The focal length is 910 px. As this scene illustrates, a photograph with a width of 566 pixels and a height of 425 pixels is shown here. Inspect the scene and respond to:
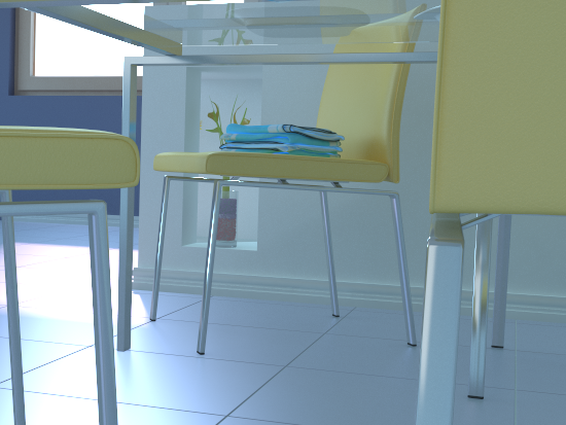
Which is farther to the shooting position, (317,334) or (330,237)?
(330,237)

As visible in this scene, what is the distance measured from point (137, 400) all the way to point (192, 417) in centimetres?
12

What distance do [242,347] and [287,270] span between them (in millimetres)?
656

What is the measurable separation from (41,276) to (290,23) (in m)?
1.60

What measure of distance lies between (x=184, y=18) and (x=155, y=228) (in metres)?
1.21

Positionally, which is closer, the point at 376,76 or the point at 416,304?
the point at 376,76

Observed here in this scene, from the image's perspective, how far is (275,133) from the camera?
72.1 inches

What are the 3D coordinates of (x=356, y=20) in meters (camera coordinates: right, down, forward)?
(0.11, -0.29, 1.38)

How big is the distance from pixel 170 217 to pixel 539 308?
0.98 metres

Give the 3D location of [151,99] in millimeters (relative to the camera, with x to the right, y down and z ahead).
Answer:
(-363, -314, 2507)

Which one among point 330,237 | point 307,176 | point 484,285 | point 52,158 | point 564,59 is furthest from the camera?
point 330,237

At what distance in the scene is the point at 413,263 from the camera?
7.73 ft

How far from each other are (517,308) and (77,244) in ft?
6.89

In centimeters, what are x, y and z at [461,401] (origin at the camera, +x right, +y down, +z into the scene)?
(28, 29, 145)

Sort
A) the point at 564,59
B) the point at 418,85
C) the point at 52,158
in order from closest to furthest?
the point at 564,59
the point at 52,158
the point at 418,85

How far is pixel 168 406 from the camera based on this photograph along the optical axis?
1331 millimetres

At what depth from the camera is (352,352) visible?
5.89 feet

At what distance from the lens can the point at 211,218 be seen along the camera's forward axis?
5.59ft

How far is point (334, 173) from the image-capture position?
1788 millimetres

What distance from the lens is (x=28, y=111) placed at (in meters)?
5.03

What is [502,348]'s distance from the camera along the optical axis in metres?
1.90

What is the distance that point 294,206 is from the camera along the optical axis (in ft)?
7.95

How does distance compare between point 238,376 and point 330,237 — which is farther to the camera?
point 330,237
